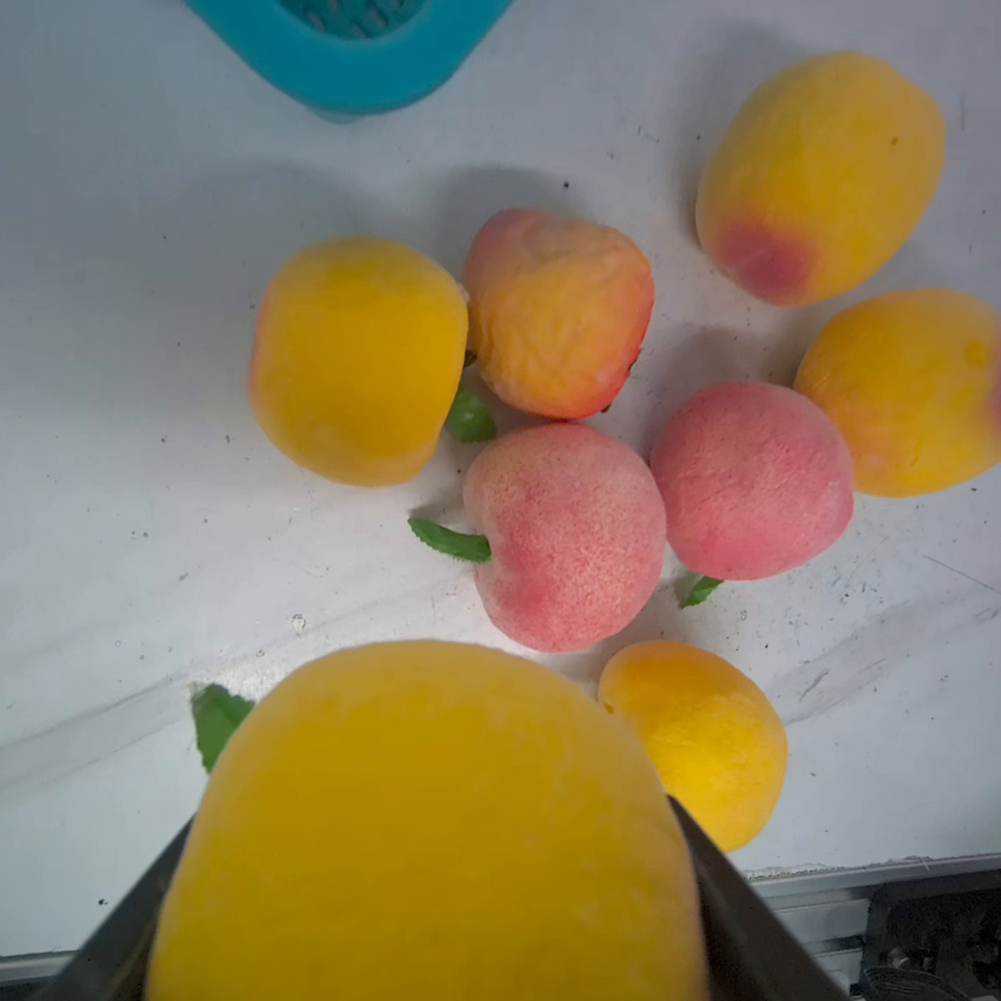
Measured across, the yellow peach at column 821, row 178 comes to 73mm.
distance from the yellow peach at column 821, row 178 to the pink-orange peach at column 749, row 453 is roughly 89mm
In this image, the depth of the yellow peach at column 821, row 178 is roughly 191mm.
